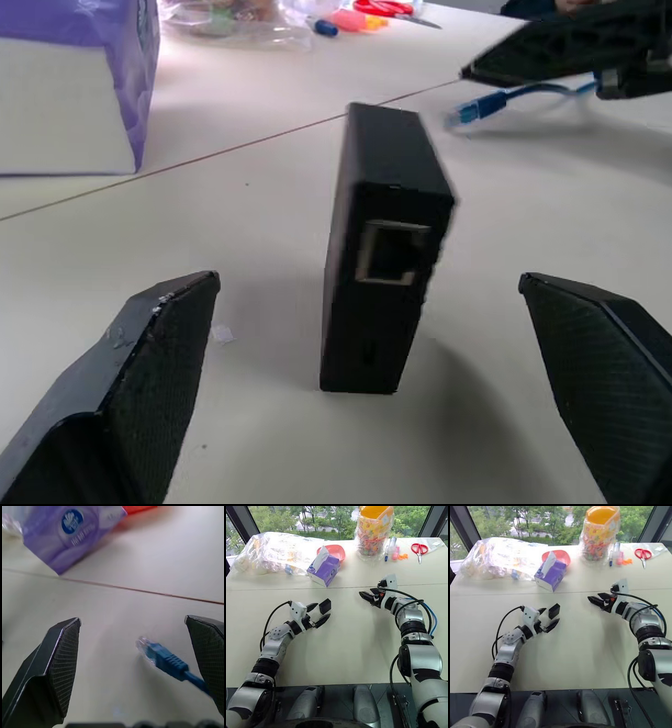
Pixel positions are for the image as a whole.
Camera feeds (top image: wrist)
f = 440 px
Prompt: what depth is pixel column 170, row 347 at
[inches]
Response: Roughly 2.9 inches.

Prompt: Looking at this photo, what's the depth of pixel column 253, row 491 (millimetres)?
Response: Depth: 77 millimetres.

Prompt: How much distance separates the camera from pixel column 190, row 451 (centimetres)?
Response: That's 8.1 centimetres.

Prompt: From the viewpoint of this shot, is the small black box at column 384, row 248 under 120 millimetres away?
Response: Yes.

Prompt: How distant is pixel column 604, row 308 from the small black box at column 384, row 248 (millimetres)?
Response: That's roughly 38 millimetres.

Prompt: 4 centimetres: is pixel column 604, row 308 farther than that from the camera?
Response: Yes.

